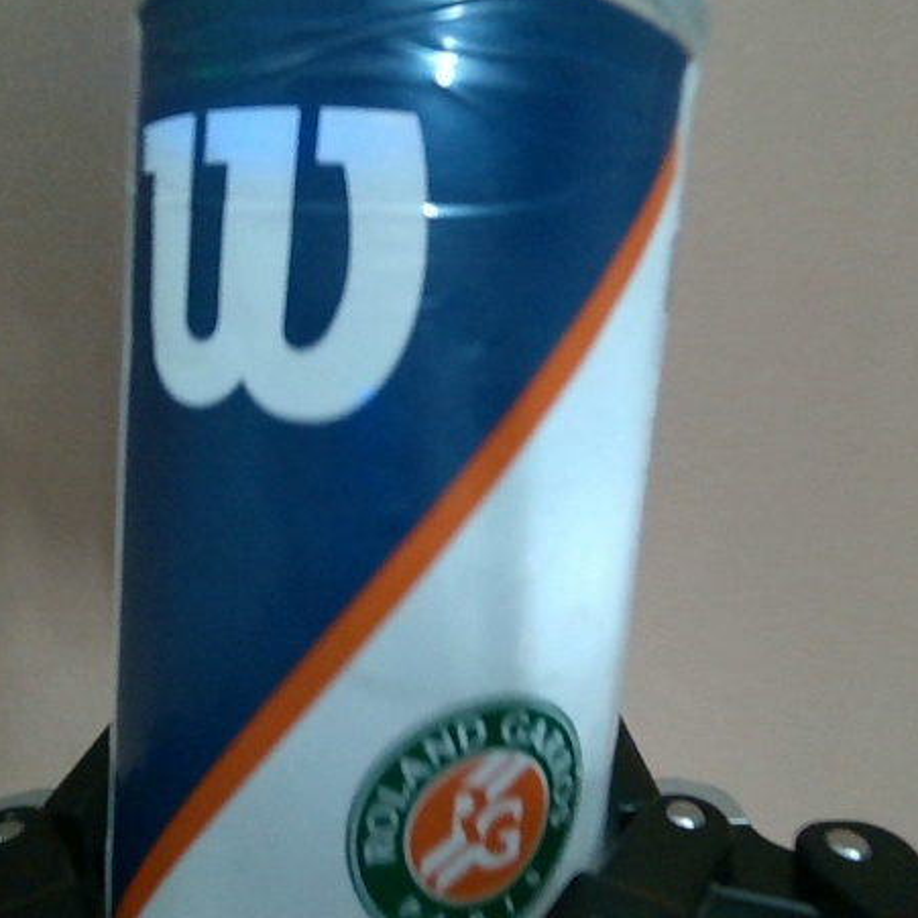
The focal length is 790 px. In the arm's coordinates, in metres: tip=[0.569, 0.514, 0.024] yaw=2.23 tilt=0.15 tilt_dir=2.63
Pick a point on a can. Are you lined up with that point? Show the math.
Can: at (397, 450)
Spot straight below the gripper: (363, 682)
Offset right in the picture ~ -0.002 m
Offset up in the picture ~ 0.062 m
Picture right, in the arm's axes = (cos(yaw), sin(yaw)) = (cos(2.23), sin(2.23)) = (-0.612, 0.790)
Picture up, in the arm's axes = (-sin(yaw), cos(yaw)) = (-0.790, -0.612)
Move = offset right * picture right + offset up * picture up = -0.002 * (-0.612, 0.790) + 0.062 * (-0.790, -0.612) = (-0.048, -0.040) m
New position = tip + move = (0.569, 0.514) + (-0.048, -0.040) = (0.521, 0.474) m
Length of the move = sqrt((-0.048)**2 + (-0.040)**2) = 0.062 m
Lined up (within 0.02 m)? 0.062 >= 0.02, so no
